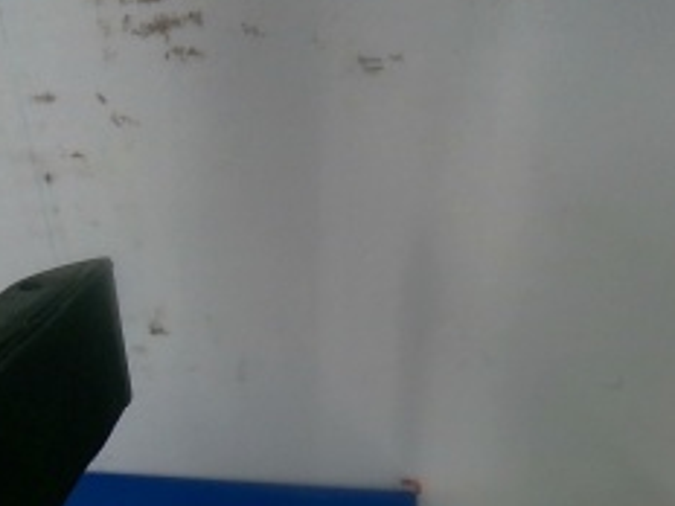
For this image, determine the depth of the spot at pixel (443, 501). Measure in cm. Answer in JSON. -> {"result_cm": 29.3}
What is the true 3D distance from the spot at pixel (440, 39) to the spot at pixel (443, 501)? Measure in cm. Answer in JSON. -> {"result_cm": 20.5}
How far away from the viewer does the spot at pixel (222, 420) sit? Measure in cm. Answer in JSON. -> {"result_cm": 29.2}
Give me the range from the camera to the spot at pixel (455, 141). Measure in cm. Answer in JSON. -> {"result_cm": 23.4}
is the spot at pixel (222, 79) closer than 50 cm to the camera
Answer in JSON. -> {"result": true}
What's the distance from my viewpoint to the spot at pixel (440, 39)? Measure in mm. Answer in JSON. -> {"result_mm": 222}
